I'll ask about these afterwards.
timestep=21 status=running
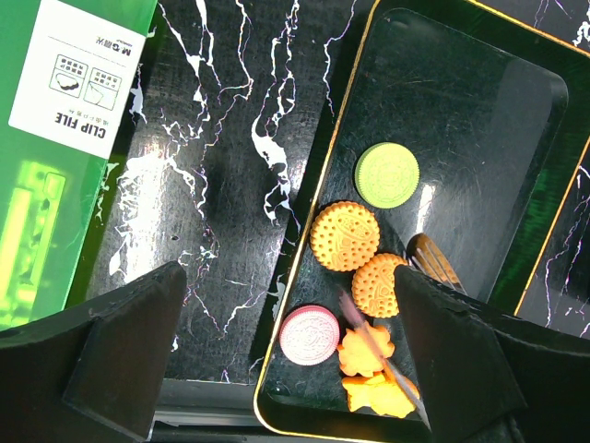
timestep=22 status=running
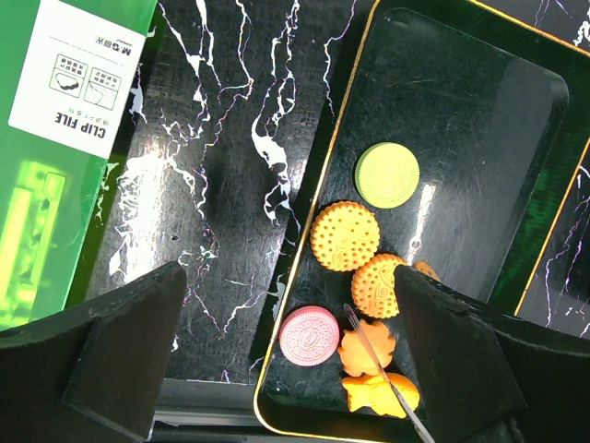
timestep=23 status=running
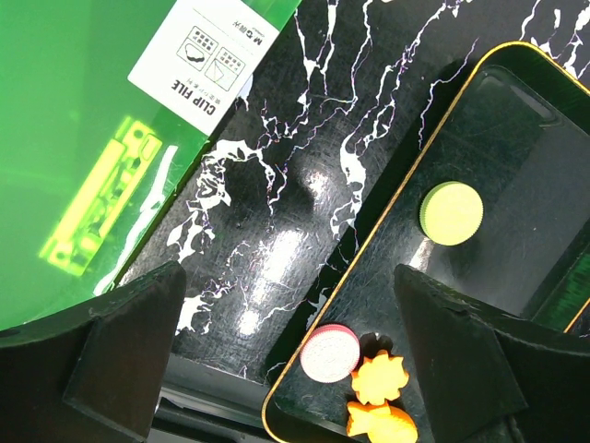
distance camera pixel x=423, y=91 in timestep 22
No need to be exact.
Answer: 244 mm
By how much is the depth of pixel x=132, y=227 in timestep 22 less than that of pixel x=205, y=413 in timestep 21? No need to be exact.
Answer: 42 mm
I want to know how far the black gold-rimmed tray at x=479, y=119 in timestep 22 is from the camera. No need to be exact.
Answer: 256 mm
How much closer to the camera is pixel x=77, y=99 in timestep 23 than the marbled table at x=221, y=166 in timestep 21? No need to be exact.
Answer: 42 mm
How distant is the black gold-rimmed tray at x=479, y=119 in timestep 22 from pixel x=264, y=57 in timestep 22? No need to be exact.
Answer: 158 mm
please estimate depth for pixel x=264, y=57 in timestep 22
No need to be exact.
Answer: 225 mm
